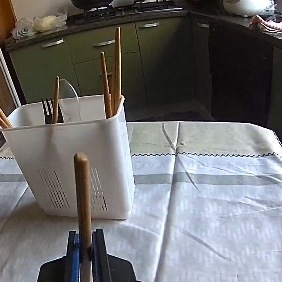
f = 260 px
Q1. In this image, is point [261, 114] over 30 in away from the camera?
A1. Yes

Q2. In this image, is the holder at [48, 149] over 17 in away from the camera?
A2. No

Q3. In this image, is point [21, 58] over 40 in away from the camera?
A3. Yes

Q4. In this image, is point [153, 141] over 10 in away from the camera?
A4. Yes

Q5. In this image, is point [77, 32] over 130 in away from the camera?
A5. No

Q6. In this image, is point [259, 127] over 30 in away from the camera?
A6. No

